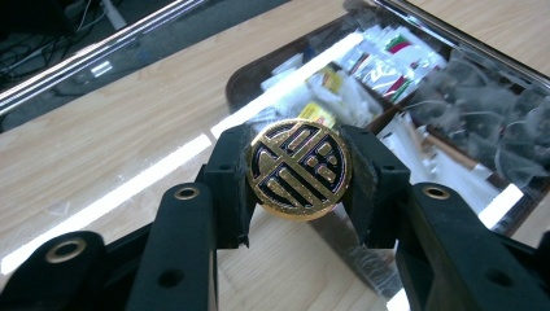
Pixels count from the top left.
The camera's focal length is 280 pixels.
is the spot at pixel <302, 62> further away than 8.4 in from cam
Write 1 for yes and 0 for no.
1

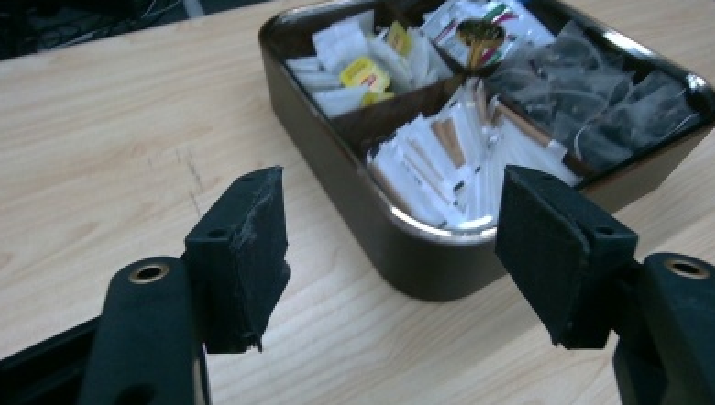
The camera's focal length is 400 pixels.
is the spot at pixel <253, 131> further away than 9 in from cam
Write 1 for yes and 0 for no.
1

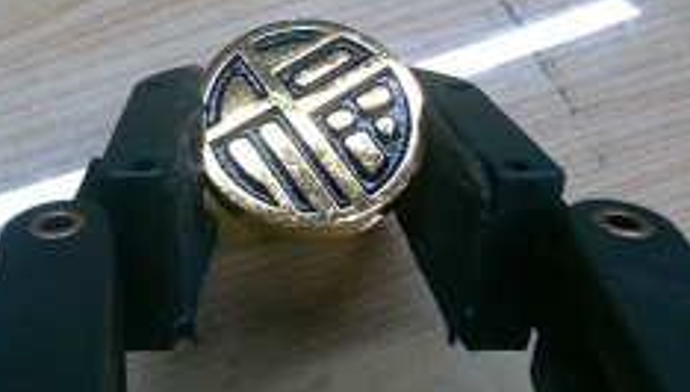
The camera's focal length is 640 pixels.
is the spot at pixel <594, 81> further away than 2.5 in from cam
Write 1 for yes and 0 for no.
1

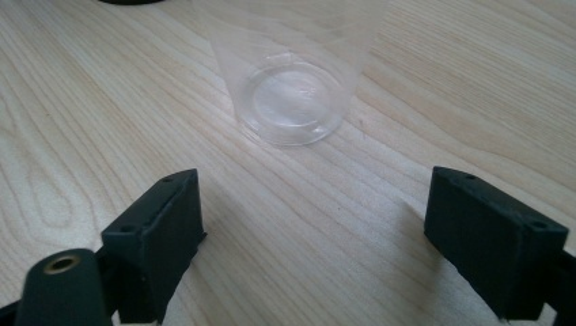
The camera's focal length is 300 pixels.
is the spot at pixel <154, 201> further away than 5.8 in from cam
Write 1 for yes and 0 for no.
0

